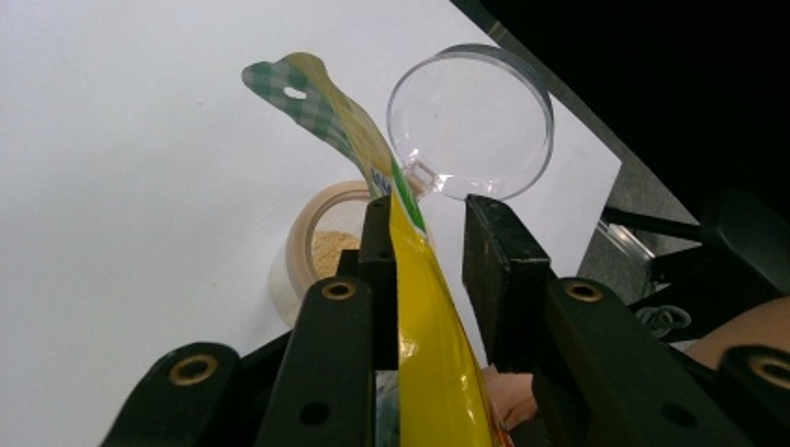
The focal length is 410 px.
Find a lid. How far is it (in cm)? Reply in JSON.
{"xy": [472, 120], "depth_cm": 19.7}
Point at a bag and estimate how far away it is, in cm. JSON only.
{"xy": [420, 308], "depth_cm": 7.8}
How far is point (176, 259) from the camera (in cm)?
25.7
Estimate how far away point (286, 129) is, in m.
0.32
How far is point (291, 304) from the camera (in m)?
0.28
